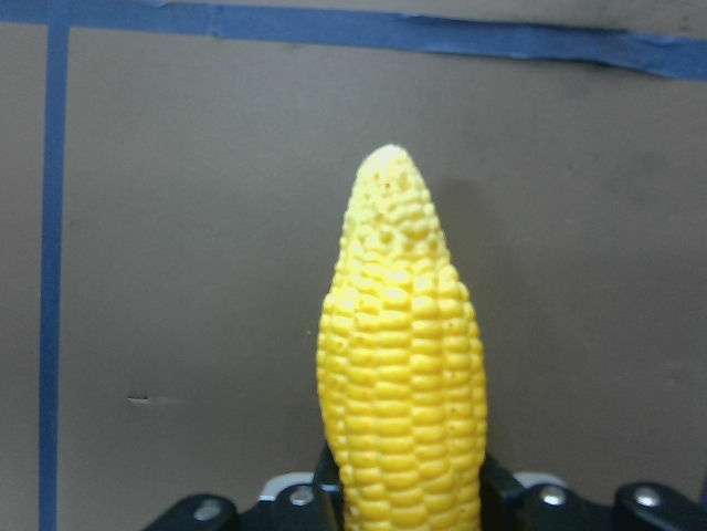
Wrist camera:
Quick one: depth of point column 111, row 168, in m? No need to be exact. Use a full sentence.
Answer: The distance from the camera to point column 111, row 168 is 0.18 meters.
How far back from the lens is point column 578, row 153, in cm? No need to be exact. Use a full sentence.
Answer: The range from the camera to point column 578, row 153 is 14 centimeters.
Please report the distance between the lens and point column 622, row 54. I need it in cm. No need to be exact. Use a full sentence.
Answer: Point column 622, row 54 sits 13 centimeters from the camera.
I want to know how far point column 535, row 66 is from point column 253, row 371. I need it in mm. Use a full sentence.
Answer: Point column 535, row 66 and point column 253, row 371 are 131 millimeters apart.
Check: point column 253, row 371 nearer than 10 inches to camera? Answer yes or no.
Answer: yes
